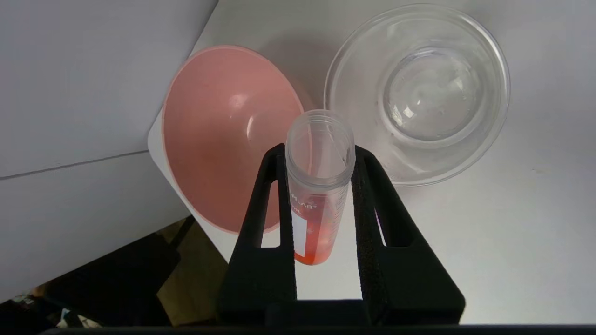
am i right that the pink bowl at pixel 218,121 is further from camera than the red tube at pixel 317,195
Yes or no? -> Yes.
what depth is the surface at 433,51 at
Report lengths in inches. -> 8.7 in.
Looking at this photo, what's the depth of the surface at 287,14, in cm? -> 27.1 cm.
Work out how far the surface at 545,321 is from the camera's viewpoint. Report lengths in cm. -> 22.3 cm.
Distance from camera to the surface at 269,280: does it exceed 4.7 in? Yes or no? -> No.
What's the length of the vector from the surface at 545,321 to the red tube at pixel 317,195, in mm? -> 231 mm.
